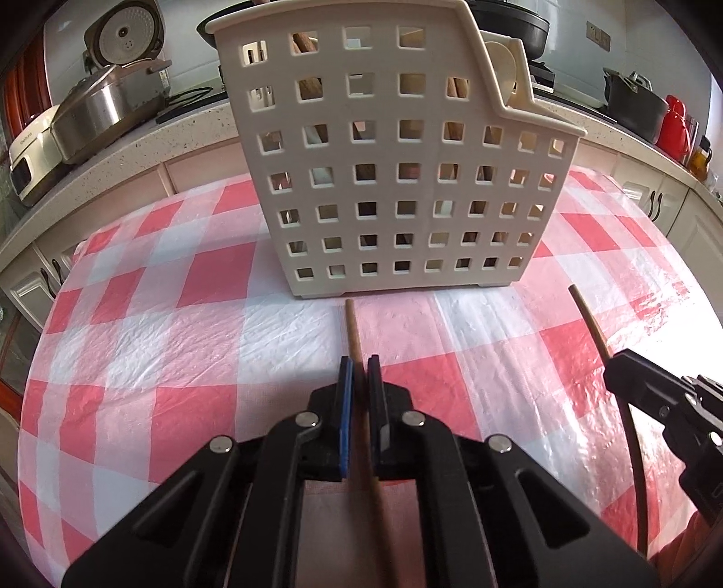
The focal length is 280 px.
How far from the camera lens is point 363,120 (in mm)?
85

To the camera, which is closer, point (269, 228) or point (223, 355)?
point (269, 228)

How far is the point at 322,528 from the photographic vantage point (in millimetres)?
86

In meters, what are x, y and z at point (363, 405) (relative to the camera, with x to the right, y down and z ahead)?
(0.002, 0.049, 0.121)

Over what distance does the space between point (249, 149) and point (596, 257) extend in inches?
10.56

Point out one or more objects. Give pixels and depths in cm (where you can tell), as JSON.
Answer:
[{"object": "rice cooker", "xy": [109, 104]}, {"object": "white perforated basket", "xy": [398, 181], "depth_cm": 10.5}, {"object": "checkered desk", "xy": [136, 344], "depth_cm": 14.6}]

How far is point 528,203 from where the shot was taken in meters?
0.111

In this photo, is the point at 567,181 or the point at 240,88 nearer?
the point at 240,88

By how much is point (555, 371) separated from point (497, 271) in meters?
0.068

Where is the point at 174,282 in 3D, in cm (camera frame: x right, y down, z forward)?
(-14.5, -1.2, 18.2)

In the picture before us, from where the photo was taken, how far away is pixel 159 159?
0.227 meters

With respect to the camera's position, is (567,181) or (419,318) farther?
(567,181)

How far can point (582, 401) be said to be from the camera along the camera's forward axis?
0.109m

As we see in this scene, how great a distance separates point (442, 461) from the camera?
0.196 feet

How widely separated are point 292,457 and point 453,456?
4.2cm

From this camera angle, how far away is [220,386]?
0.130 meters

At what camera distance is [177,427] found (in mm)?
113
